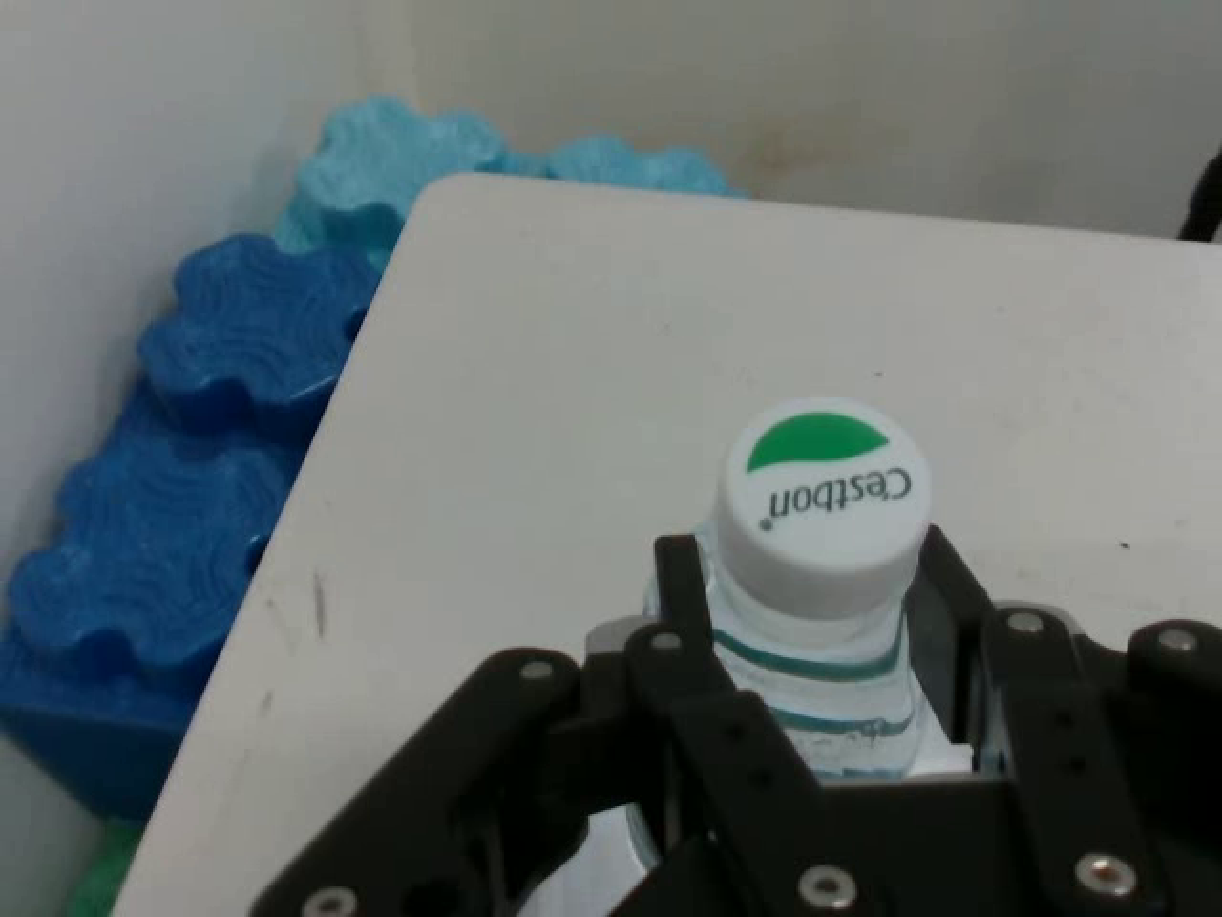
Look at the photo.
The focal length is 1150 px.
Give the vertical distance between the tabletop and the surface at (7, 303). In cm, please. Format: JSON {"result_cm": 4.8}
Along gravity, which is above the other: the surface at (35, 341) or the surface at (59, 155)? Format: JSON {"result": "surface at (59, 155)"}
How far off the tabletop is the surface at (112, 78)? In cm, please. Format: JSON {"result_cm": 7.8}
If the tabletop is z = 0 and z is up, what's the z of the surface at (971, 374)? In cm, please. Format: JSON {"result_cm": 0.0}
